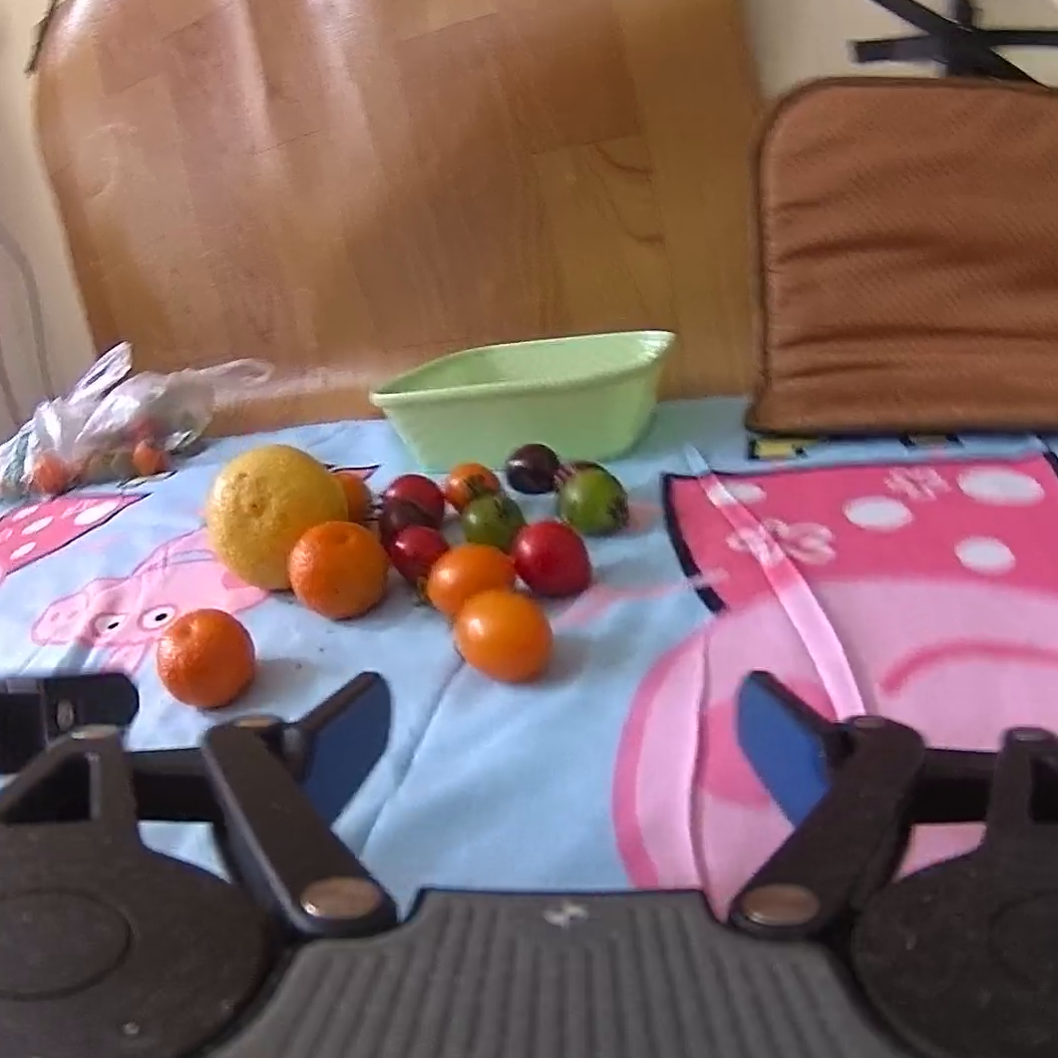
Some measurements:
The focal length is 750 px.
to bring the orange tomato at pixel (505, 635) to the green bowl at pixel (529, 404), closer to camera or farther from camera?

farther

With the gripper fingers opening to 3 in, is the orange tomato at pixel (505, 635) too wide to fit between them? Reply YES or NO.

NO

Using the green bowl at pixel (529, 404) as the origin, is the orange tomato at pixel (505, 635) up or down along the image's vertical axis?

down

